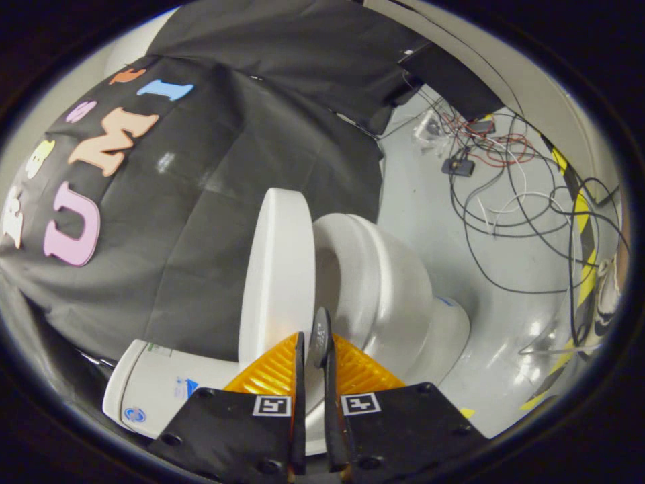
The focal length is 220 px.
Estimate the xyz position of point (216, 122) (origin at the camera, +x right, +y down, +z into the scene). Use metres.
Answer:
(-0.411, -0.556, 0.678)

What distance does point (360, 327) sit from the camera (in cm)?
15.4

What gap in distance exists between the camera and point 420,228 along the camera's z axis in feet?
2.019

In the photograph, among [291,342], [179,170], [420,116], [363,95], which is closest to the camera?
[291,342]

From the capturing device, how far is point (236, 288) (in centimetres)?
66.3

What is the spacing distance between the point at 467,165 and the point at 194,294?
36.05 inches

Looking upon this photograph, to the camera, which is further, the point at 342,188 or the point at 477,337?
the point at 342,188

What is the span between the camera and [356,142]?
3.129ft

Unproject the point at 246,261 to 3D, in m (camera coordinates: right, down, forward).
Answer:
(-0.250, 0.071, 0.689)

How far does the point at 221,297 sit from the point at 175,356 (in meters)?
0.309

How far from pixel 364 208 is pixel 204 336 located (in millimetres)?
822

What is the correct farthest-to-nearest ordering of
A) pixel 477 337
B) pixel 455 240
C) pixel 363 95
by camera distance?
pixel 363 95 → pixel 455 240 → pixel 477 337

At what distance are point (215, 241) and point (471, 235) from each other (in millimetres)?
730

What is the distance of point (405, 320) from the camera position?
0.164 m

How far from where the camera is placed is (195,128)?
2.070 ft

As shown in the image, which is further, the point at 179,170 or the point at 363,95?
the point at 363,95

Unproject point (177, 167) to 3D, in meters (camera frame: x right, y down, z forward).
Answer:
(-0.500, -0.305, 0.603)

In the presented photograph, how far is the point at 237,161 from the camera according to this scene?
717 mm

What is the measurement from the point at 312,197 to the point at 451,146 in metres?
0.552

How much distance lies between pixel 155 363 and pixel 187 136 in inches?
32.54

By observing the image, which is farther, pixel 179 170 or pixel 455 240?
pixel 179 170

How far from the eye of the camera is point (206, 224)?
2.114 ft

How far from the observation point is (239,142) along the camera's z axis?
726 mm
